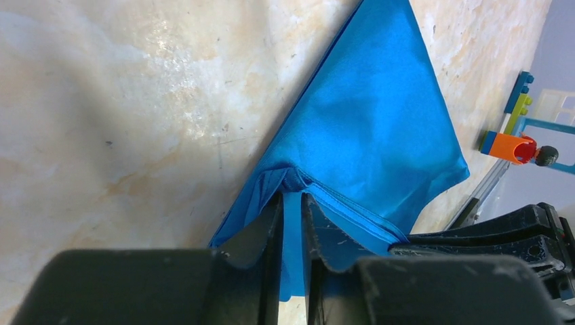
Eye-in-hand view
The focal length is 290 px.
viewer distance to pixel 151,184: 10.7 cm.
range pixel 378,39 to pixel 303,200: 10.2 cm.
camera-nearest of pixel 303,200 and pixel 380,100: Pixel 303,200.
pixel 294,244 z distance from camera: 17.3 cm.
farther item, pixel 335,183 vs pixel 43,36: Pixel 335,183.
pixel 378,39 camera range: 16.7 cm.
